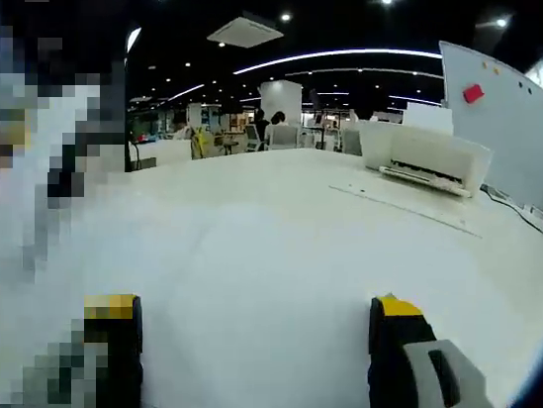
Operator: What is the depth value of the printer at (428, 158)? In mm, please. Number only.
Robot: 464
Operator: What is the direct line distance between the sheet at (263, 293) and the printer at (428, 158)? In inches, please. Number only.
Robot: 23.7
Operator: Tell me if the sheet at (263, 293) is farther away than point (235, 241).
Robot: no
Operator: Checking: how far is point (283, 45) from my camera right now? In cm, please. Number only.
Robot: 339.2
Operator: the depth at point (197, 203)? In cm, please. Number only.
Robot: 27.1
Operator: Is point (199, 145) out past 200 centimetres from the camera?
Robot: yes
